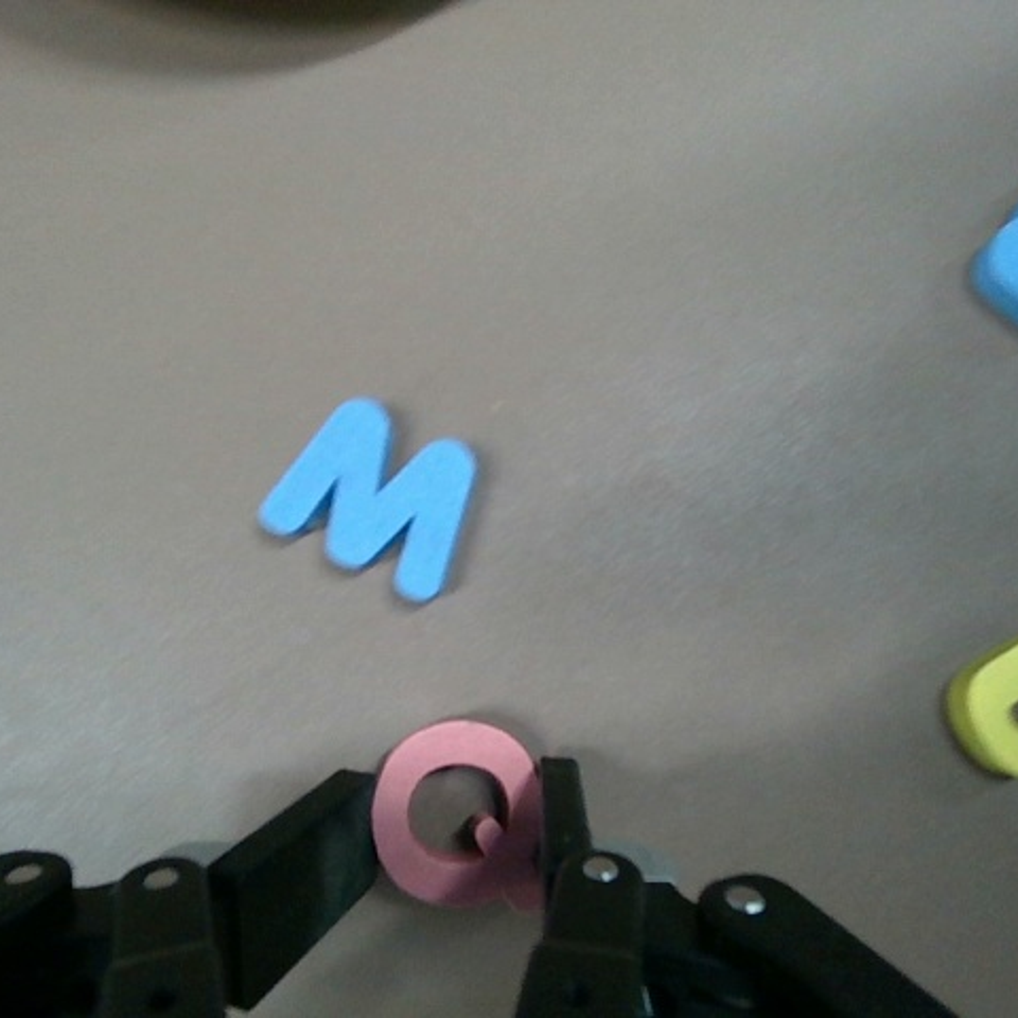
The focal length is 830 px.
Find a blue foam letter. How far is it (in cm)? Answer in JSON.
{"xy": [336, 478], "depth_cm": 16.2}
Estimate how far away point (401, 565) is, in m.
0.160
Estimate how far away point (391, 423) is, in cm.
17.1
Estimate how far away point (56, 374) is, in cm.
17.2
